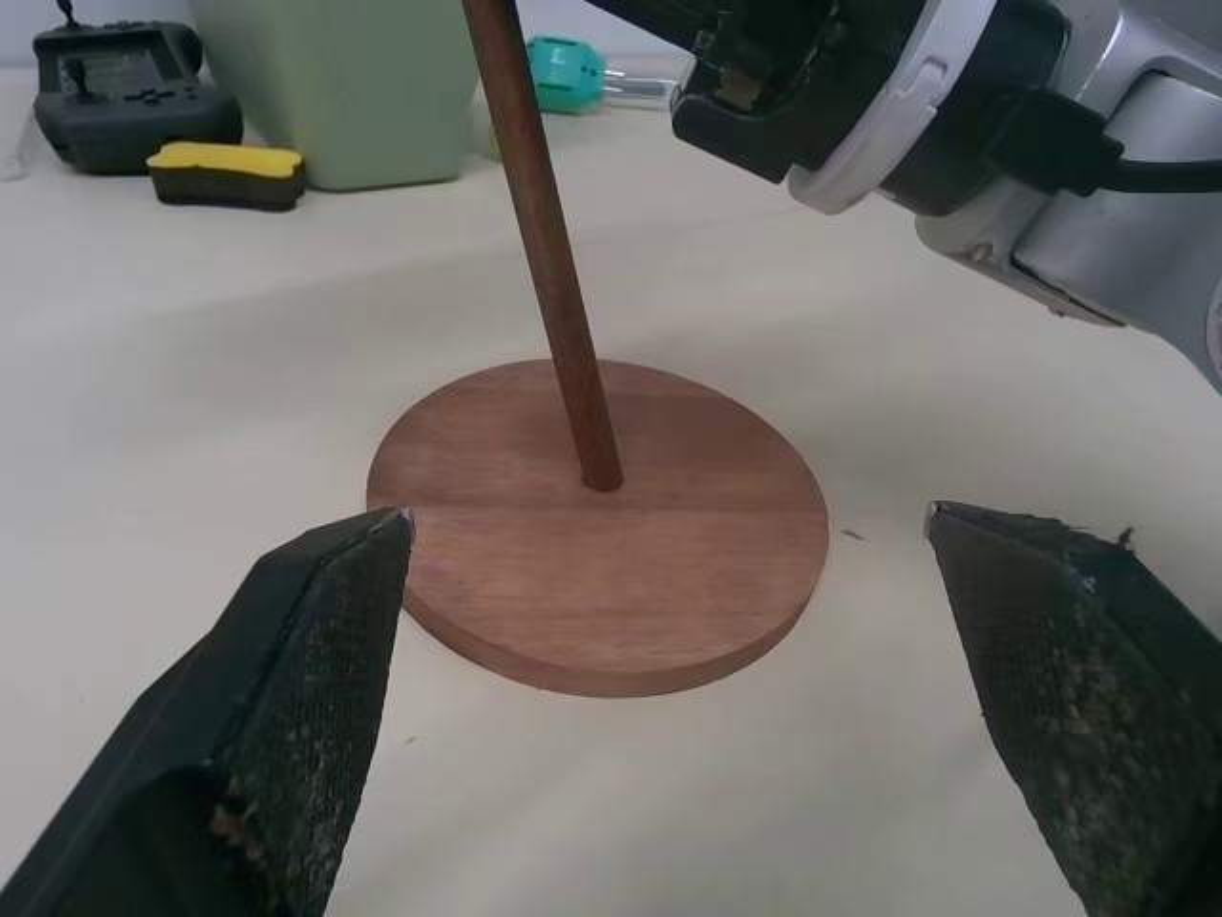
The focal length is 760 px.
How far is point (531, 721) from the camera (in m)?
0.176
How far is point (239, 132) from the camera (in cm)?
42.3
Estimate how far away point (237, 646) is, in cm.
6.4
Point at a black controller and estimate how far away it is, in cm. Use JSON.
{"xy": [115, 88], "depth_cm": 40.7}
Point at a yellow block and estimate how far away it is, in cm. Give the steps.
Pixel: (226, 161)
Endpoints: (224, 204), (229, 145)
Size in pixels = √((229 - 224)² + (204 - 145)²) = 59 px
Actual size ≈ 3.2 cm
Depth = focal length × actual size / size in pixels = 760 × 3.2 / 59 = 41.2 cm
